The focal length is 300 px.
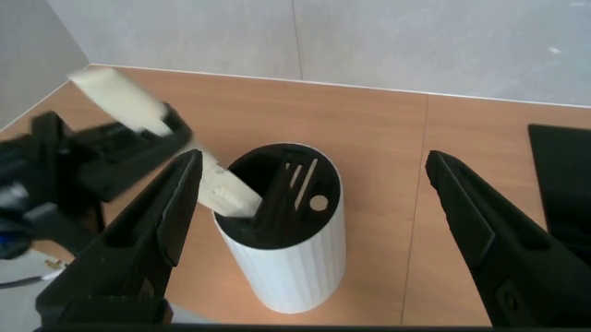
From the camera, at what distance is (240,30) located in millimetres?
683

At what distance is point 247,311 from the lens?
42.3 centimetres

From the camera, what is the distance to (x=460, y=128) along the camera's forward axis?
579 millimetres

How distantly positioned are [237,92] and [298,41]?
0.222 m

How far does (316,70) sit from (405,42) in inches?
7.94

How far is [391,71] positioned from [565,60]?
28.4 cm

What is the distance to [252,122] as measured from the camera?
2.367 ft

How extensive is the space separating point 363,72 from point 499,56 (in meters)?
0.247

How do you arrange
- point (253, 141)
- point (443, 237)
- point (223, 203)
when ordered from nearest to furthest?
point (223, 203)
point (443, 237)
point (253, 141)

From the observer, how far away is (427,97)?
648 mm

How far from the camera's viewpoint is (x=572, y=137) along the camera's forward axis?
51.9cm

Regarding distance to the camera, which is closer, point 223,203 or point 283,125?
point 223,203

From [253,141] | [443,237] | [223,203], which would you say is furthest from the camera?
[253,141]

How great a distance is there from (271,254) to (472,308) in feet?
0.885

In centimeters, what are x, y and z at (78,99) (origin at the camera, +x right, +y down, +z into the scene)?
(-69.1, -21.7, 96.6)

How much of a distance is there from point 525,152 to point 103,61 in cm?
113.2

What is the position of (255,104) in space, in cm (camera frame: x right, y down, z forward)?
(-9.6, -15.5, 76.2)

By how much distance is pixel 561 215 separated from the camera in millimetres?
441

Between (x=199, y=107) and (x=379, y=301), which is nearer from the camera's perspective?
(x=379, y=301)

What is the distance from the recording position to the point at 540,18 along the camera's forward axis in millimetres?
470

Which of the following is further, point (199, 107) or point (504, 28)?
point (199, 107)

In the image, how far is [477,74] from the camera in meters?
0.568

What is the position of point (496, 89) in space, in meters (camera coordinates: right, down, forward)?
(0.393, -0.148, 0.579)
